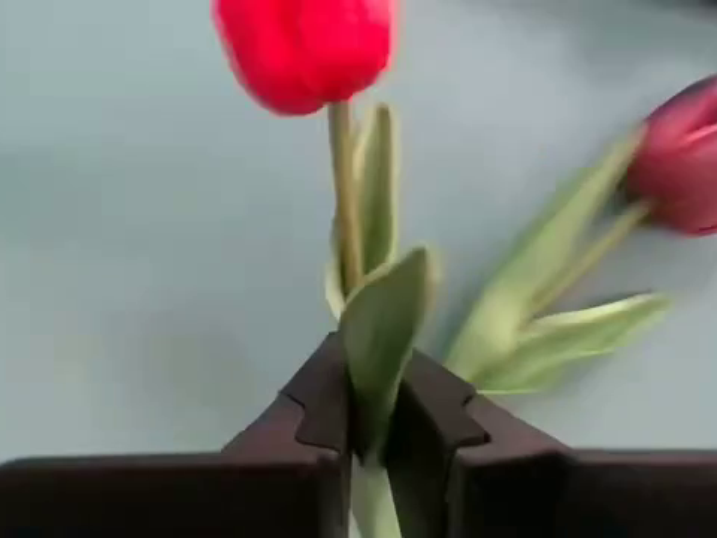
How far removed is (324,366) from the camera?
0.274 feet

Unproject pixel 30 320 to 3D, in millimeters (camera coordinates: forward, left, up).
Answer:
(162, 115, -18)

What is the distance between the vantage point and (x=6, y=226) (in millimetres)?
163

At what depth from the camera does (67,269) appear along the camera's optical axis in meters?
0.16

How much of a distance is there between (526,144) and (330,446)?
0.15 metres

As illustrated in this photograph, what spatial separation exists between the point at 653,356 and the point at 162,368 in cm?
17.3

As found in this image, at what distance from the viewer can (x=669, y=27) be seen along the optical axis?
187 mm

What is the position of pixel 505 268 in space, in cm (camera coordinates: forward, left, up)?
(17.1, -5.0, 0.0)

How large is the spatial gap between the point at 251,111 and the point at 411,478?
13.9cm

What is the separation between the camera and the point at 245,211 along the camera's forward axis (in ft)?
0.56

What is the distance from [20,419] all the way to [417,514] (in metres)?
0.15

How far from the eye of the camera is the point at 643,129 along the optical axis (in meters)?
0.17

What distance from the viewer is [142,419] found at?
162 millimetres

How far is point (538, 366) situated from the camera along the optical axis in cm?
17.1
